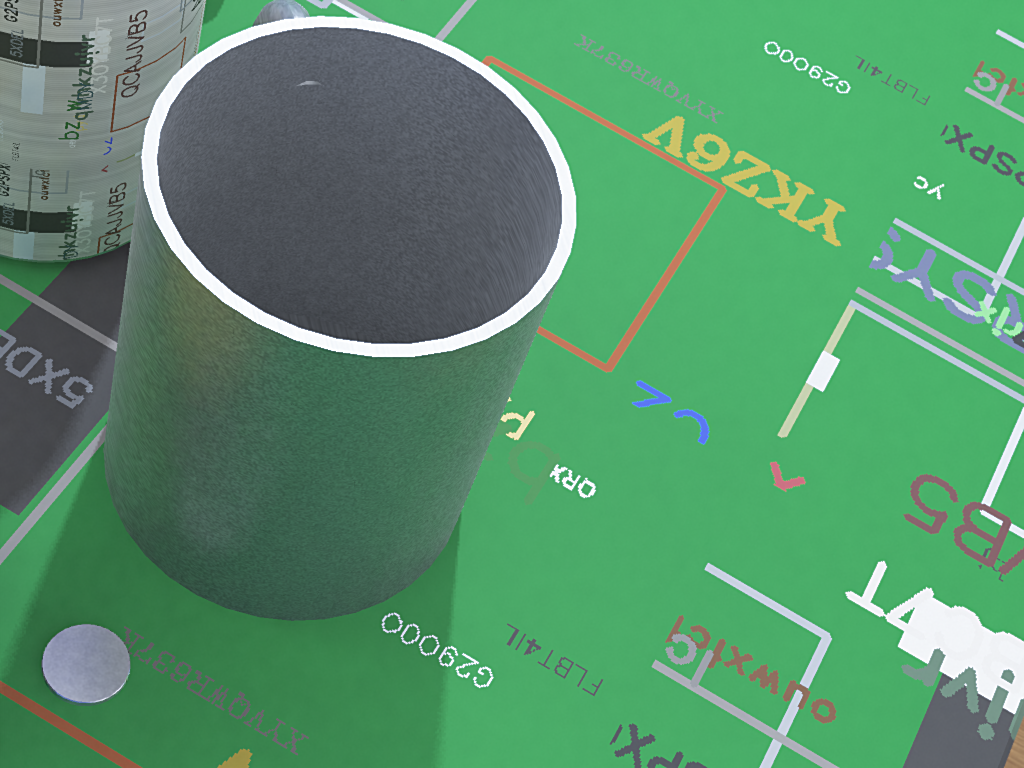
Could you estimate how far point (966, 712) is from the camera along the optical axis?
1.653ft

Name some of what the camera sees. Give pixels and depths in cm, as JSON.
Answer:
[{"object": "coin", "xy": [85, 665], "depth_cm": 45.2}]

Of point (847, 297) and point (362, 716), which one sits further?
point (847, 297)

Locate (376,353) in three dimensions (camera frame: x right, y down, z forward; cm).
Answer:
(-2.7, -0.6, 38.5)

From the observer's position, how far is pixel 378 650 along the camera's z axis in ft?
1.555

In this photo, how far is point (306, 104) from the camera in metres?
0.452

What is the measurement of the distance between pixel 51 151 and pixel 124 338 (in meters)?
0.065

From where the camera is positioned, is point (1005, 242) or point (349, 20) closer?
point (349, 20)

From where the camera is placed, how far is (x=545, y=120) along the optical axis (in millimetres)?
587

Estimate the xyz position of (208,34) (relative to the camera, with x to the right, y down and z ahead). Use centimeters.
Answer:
(-8.9, -10.2, 57.5)

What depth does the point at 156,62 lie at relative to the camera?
0.467 meters

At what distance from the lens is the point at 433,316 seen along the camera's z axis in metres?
0.498

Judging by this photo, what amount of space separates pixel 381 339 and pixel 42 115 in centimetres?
10.7

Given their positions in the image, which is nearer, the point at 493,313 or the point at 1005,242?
the point at 493,313

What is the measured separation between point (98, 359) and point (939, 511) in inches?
9.04

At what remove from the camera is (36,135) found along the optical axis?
1.542 feet

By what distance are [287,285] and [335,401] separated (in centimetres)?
11.8

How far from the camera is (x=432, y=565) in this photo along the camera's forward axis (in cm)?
49.1
